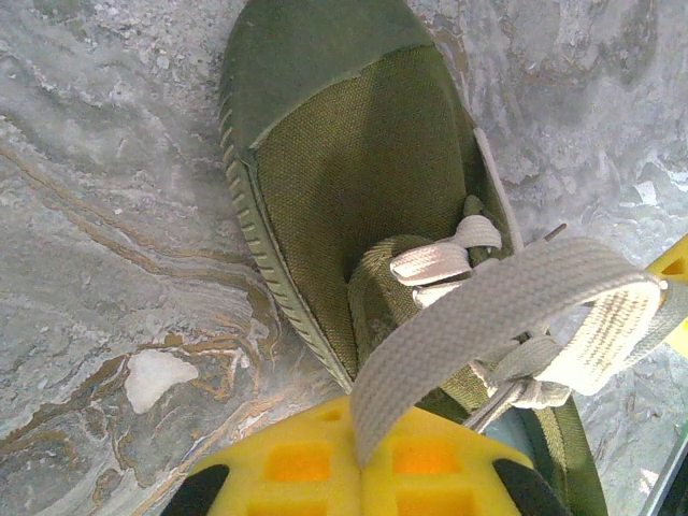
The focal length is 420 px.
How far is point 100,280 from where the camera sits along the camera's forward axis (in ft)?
0.416

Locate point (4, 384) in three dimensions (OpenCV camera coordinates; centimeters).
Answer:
(-9.4, 3.4, 11.4)

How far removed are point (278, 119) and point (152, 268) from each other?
0.203 ft

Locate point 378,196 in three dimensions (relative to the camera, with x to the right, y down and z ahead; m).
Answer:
(0.010, -0.020, 0.137)

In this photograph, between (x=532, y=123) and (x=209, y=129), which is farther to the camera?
(x=532, y=123)

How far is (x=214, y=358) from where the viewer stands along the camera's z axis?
0.145 metres

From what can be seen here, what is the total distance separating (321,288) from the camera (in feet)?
0.429

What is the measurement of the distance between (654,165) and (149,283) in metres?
0.377

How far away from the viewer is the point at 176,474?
13.7 centimetres

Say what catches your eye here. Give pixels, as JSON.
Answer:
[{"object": "flat white lace", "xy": [484, 306]}]

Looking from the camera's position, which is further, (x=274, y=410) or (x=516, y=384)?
(x=274, y=410)

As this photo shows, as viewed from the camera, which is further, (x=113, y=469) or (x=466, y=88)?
(x=466, y=88)

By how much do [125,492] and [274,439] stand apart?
9.1 centimetres

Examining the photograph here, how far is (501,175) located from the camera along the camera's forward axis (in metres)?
0.230

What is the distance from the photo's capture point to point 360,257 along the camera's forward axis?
0.139 metres

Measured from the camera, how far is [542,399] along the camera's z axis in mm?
107

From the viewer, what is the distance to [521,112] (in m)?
0.241
